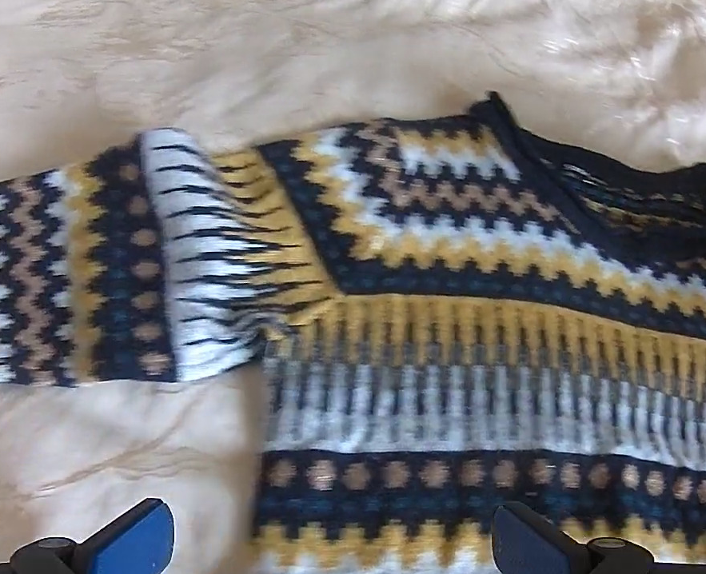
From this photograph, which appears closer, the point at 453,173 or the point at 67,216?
the point at 67,216

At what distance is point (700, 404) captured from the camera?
289 millimetres

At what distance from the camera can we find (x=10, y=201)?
0.291m

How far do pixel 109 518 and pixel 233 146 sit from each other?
0.721 feet

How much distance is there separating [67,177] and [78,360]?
107 millimetres

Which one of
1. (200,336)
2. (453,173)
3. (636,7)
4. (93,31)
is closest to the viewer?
(200,336)

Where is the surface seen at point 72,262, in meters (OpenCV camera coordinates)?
(-0.143, -0.016, 0.283)

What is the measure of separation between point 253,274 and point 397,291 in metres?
0.074

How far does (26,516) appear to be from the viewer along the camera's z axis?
21.9cm

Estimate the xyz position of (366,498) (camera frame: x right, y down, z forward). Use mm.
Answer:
(6, 89, 242)

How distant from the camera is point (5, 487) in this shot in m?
0.225

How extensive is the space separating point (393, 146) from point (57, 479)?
9.95 inches

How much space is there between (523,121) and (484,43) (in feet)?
0.298

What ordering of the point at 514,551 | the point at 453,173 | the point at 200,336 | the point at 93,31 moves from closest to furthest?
the point at 514,551
the point at 200,336
the point at 453,173
the point at 93,31

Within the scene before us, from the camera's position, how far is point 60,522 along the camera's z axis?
0.221 metres

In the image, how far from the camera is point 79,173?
30.0cm

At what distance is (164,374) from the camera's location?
258mm

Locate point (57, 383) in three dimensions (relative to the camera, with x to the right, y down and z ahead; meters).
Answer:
(-0.141, 0.042, 0.258)

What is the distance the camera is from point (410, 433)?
26.2cm

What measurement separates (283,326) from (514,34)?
0.327 meters

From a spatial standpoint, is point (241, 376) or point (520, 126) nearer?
point (241, 376)

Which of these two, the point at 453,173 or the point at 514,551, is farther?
the point at 453,173

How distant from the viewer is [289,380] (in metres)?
0.267
